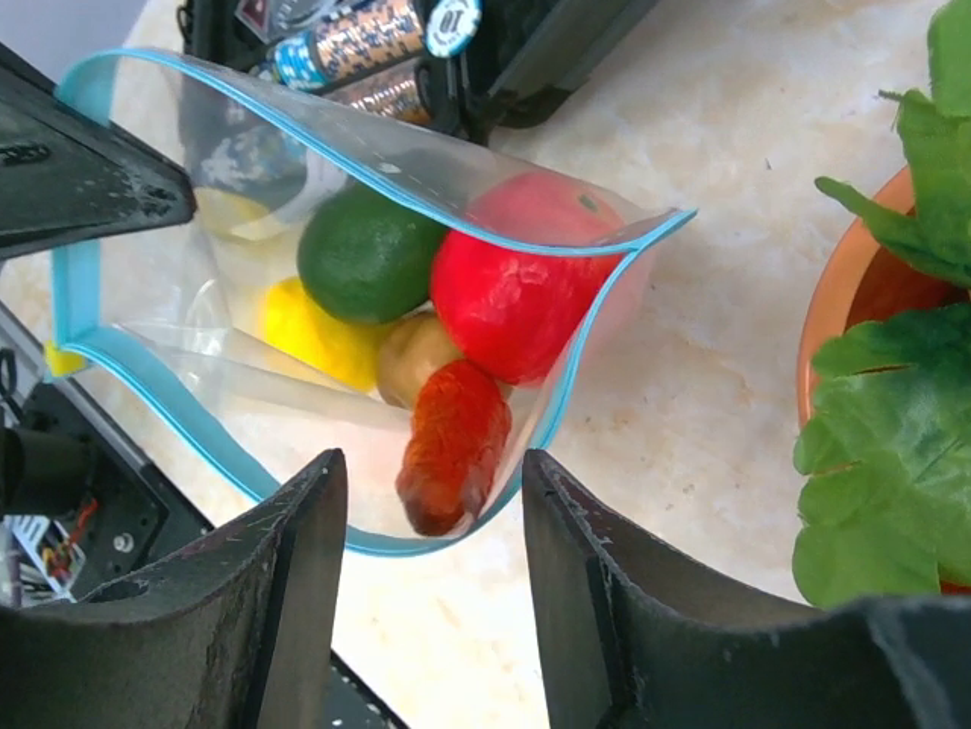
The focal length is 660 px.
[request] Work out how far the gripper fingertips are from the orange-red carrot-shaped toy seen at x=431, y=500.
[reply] approx. 17mm
